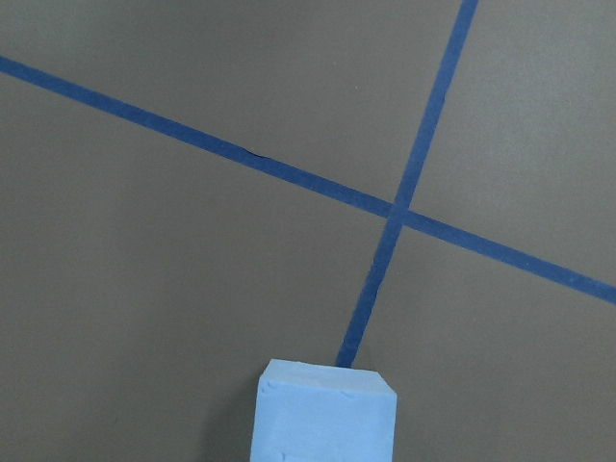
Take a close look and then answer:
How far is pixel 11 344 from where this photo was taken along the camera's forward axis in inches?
9.76

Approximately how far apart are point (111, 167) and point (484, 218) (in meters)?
0.223

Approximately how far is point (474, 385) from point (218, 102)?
0.222 m

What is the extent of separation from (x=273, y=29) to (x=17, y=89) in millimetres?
163

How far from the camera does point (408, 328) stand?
251mm

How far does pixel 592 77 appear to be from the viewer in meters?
0.274

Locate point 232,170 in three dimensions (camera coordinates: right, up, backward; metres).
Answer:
(-0.045, 0.035, -0.265)

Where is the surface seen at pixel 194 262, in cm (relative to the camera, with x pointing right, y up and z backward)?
(-6.5, -1.9, -25.6)

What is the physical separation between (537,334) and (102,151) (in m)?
0.275

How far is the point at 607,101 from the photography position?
27.2cm

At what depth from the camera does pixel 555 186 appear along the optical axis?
0.264m

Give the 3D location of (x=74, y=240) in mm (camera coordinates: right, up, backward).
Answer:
(-135, -6, -257)

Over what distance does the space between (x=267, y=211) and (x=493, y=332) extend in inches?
5.76

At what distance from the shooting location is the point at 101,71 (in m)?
0.275

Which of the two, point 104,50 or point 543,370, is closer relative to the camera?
point 543,370

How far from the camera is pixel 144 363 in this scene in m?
0.246

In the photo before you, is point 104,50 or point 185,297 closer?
point 185,297

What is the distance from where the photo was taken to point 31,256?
0.256m

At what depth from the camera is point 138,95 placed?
272mm

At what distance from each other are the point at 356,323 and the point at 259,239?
0.242 feet

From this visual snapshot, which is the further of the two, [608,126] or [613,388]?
[608,126]
